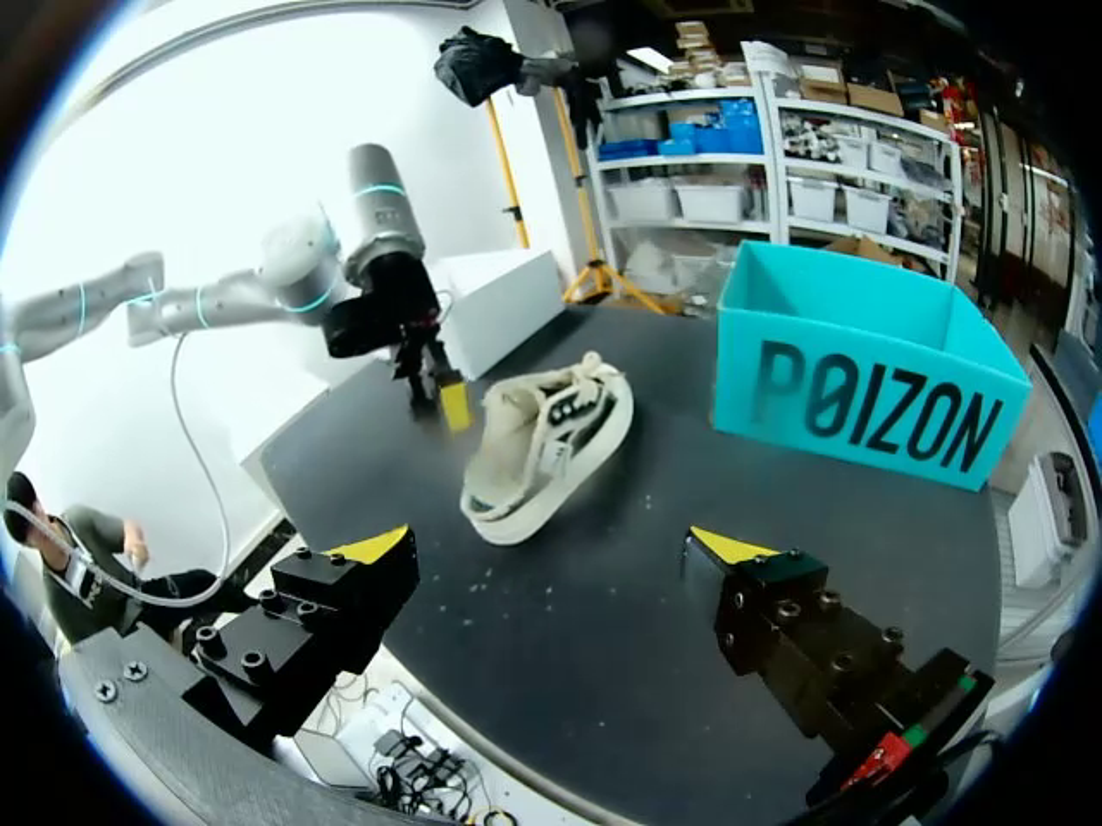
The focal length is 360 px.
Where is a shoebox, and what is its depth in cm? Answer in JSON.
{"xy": [860, 388], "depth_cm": 25.8}
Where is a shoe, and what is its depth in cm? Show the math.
Pixel: (546, 446)
Endpoints: (486, 391), (582, 485)
Apparent size = √((582 − 486)² + (485 − 391)²) = 134 px
True size ≈ 14.2 cm
Depth = focal length × true size / apparent size = 360 × 14.2 / 134 = 38.1 cm
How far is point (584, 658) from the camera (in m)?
0.236
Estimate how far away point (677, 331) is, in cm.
60.0
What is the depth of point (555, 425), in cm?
35.8
